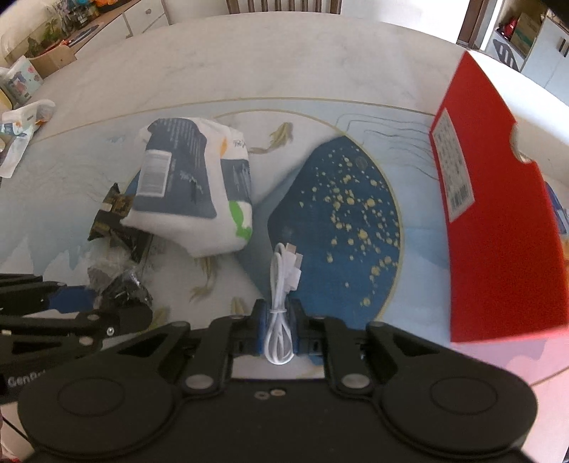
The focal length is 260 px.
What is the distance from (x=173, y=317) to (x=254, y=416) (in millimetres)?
126

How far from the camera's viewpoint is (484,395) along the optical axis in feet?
0.137

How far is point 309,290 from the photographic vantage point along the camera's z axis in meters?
0.168

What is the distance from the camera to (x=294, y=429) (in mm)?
43

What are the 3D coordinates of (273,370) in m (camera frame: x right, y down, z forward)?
(-0.008, 0.072, 0.140)

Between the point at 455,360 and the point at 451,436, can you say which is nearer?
the point at 451,436

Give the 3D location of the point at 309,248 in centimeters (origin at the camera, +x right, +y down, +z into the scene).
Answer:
(1.5, 0.2, 17.7)

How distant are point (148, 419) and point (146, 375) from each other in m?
0.017

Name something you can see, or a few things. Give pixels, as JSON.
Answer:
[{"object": "coiled white cable", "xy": [283, 285]}, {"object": "carton", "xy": [501, 237]}]

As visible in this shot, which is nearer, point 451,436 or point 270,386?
point 451,436

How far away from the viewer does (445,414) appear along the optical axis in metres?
0.040

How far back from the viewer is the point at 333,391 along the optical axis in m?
0.055

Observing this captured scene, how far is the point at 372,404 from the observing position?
4.9 cm

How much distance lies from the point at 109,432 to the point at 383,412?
57 mm

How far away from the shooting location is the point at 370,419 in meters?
0.045

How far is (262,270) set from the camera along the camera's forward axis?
16.9 cm

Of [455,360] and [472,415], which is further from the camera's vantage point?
[455,360]
